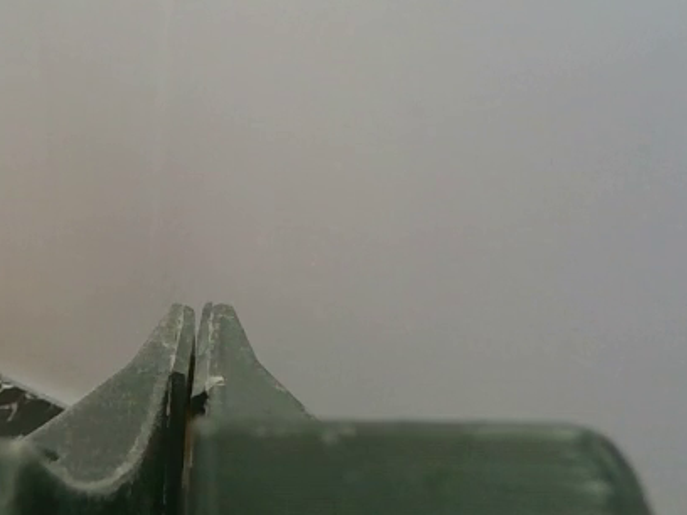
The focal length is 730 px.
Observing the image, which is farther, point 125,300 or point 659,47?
point 125,300

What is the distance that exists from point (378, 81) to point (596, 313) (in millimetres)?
311

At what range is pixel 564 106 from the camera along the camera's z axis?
69.2cm

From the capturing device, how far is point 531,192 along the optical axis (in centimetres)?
73.0

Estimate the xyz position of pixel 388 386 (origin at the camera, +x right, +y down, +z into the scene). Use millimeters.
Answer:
(47, 148, 862)

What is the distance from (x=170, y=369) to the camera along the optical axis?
0.332 feet

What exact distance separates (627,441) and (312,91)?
1.517ft

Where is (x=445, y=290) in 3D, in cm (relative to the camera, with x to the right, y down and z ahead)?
(10.4, 3.4, 79.8)

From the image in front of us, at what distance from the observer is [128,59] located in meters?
0.83

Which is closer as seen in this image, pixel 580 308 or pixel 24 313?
pixel 580 308

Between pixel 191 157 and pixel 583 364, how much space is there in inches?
18.89

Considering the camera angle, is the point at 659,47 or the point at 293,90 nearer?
the point at 659,47

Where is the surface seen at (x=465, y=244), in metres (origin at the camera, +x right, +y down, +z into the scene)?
(0.121, -0.014, 0.772)

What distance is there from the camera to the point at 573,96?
0.69 meters

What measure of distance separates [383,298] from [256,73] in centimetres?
28.4

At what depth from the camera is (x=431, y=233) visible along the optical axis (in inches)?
30.67

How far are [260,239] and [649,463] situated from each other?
0.46m

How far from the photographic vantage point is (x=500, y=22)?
2.245 ft

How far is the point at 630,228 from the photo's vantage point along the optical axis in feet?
2.33

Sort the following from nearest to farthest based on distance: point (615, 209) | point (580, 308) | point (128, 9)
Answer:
point (615, 209) → point (580, 308) → point (128, 9)

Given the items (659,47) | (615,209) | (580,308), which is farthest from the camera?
(580,308)

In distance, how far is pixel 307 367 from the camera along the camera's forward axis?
2.936 feet

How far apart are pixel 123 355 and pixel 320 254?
35.4cm
